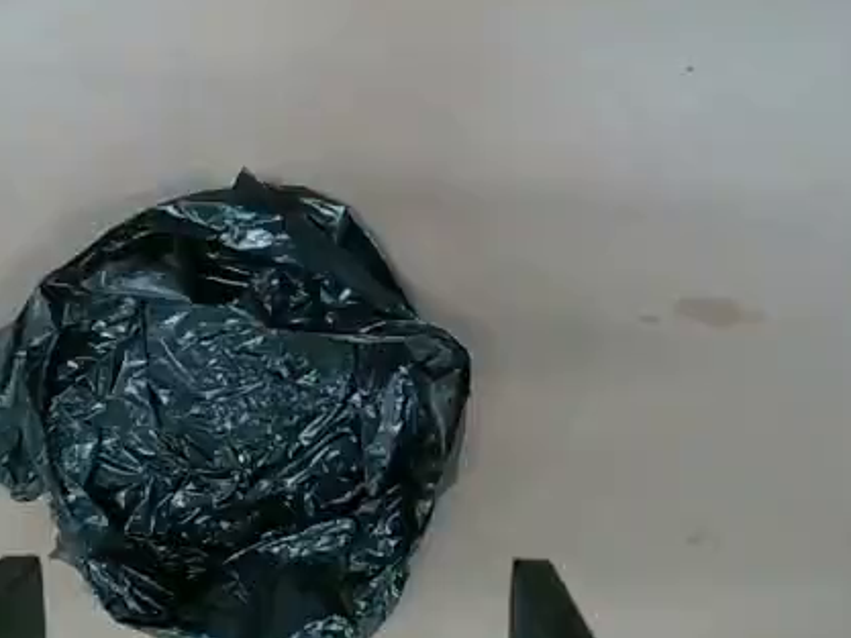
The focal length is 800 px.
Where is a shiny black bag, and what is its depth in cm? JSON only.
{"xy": [227, 400], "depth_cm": 61.3}
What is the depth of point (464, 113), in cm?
57.9
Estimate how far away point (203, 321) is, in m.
0.591
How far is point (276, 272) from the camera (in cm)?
51.1
